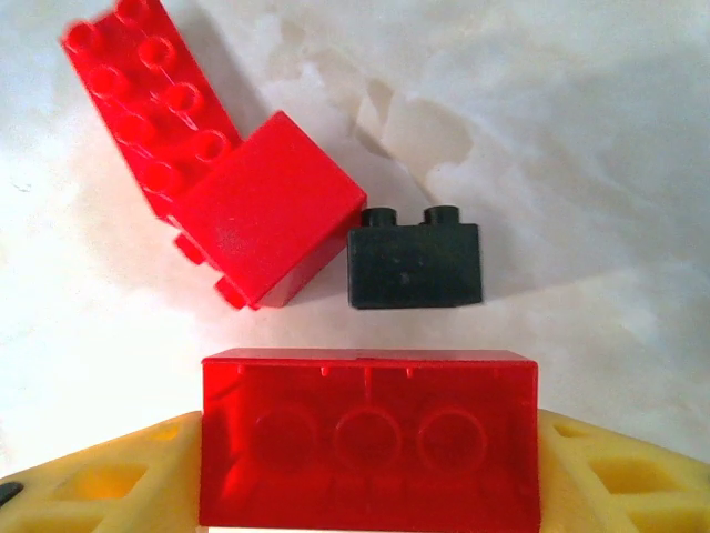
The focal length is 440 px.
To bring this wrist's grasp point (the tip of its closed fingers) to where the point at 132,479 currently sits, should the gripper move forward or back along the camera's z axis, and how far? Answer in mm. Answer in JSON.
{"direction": "back", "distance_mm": 23}

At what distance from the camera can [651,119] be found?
136mm

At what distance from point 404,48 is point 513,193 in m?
0.059

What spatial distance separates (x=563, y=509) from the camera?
0.188 ft

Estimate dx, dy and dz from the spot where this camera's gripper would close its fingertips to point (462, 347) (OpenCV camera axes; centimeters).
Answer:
(3.1, -1.3, 3.7)

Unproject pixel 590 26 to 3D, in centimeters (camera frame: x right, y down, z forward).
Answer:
(7.6, -8.0, 14.0)

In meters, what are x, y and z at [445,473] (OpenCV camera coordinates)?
(0.017, 0.038, 0.081)

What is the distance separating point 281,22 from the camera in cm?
14.5

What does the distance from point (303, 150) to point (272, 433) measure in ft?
0.213

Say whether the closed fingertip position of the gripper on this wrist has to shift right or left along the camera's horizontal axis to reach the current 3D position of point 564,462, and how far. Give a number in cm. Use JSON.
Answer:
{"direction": "right", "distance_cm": 3.3}

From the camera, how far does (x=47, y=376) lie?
0.440ft

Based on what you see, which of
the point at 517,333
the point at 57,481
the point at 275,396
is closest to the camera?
the point at 57,481

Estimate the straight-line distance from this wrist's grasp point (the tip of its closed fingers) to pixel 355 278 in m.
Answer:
0.035

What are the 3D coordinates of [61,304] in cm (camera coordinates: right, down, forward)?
(-9.3, 1.1, 13.7)

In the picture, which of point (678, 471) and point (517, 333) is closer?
point (678, 471)

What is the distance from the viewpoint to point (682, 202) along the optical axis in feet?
0.435

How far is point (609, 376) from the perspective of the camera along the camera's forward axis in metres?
0.128

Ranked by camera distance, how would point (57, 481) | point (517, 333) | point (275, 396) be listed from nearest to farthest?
1. point (57, 481)
2. point (275, 396)
3. point (517, 333)

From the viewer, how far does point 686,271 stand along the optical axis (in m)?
0.130

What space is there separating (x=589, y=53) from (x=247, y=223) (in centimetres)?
12.2

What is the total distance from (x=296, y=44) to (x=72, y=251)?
9.9 centimetres

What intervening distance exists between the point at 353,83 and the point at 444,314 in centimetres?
7.9

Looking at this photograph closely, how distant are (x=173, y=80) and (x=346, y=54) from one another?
5.5cm

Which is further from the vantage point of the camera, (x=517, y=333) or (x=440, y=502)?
(x=517, y=333)

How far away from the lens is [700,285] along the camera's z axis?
13.0 centimetres

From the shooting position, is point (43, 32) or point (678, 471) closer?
point (678, 471)

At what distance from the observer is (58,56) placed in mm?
146
